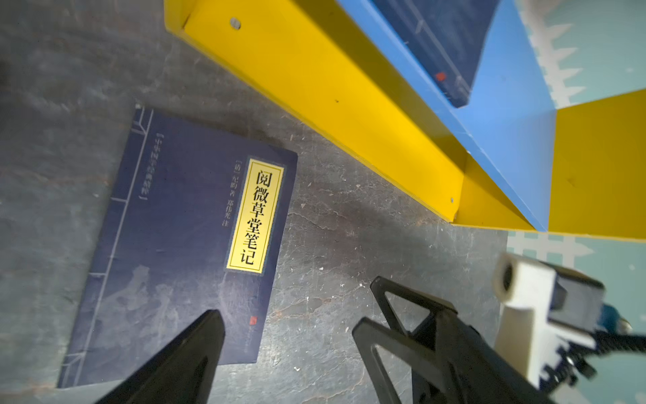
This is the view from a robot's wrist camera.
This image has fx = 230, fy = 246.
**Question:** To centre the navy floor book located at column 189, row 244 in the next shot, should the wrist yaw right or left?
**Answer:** left

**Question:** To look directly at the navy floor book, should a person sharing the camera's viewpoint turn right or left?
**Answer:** left

